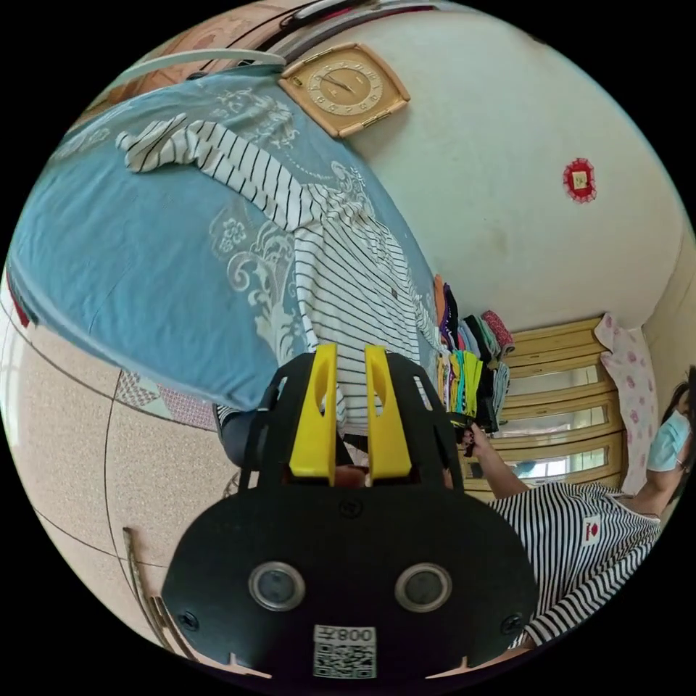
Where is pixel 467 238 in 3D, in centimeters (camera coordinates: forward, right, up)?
(124.7, 89.0, 88.0)

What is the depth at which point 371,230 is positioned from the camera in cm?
72.5

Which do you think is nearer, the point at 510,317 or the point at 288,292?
the point at 288,292

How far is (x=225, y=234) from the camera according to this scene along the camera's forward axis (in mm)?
293

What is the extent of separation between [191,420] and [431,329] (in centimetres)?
146.8

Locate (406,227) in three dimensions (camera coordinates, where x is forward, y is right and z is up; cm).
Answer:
(118.9, 37.6, 85.5)

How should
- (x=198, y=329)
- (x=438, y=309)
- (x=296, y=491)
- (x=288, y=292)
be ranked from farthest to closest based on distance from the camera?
(x=438, y=309) → (x=288, y=292) → (x=198, y=329) → (x=296, y=491)

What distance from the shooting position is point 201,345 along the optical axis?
26.2 cm

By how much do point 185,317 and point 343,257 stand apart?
1.485ft

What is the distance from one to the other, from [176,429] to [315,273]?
98.5 cm

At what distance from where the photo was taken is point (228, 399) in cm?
33.3

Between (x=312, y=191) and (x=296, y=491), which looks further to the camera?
(x=312, y=191)

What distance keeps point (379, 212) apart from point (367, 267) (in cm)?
43.4

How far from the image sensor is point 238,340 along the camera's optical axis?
0.304m

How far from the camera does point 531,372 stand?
175.4 cm

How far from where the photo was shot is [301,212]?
1.352 ft

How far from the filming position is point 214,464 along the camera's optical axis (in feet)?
2.774

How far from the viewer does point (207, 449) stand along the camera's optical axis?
0.834 m

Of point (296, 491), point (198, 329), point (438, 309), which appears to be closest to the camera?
point (296, 491)

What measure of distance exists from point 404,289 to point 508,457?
220.1 centimetres

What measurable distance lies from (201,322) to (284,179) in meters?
0.409

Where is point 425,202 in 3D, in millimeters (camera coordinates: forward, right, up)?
(1086, 504, 1014)

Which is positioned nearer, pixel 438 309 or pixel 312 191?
pixel 312 191
